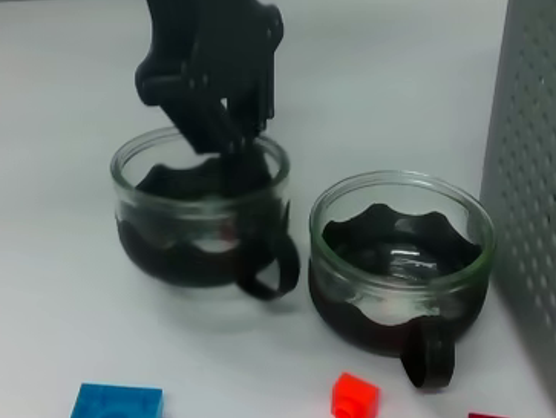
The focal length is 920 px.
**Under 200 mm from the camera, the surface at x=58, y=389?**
No.

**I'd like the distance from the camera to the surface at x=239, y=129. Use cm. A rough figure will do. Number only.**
36

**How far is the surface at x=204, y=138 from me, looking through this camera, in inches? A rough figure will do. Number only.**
14

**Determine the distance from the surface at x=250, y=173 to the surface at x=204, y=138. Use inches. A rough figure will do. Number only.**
1

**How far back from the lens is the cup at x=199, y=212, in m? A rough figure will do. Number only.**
0.36

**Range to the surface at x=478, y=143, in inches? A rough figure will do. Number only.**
20

